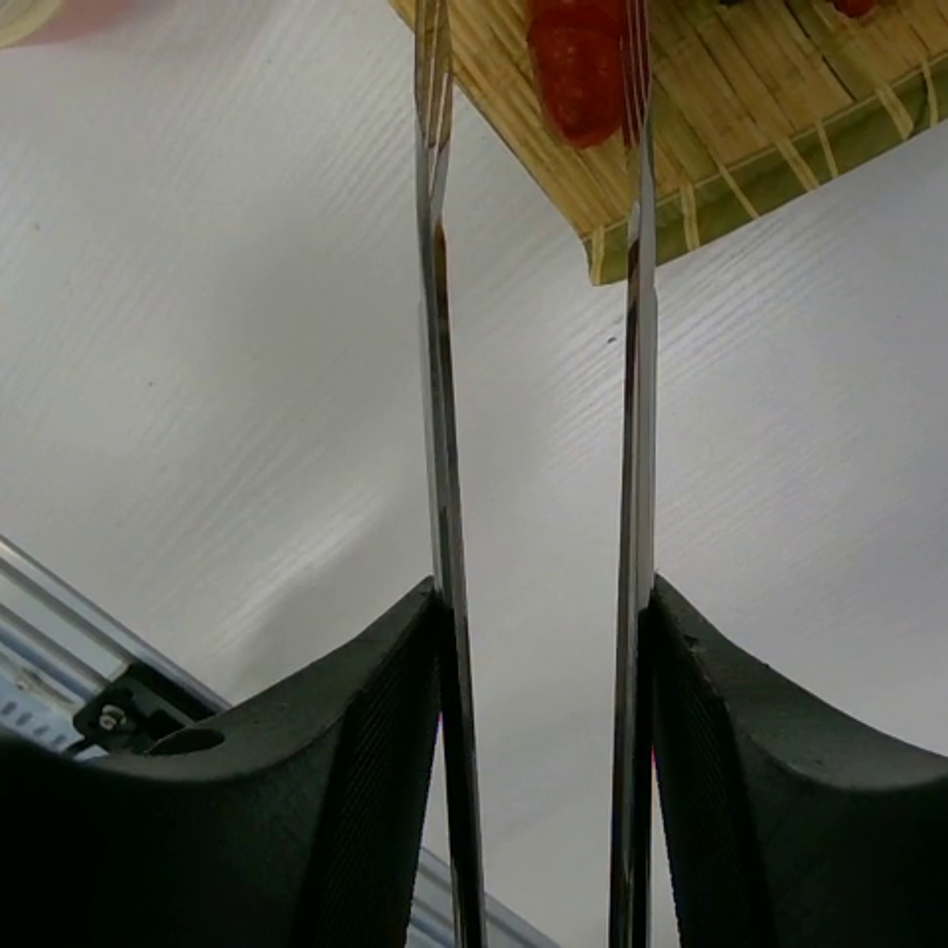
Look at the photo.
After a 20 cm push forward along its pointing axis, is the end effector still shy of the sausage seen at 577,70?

No.

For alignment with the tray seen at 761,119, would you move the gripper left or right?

Right.

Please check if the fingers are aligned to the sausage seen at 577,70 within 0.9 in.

No.

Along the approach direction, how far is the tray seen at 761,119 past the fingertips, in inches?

Approx. 5.1 in.

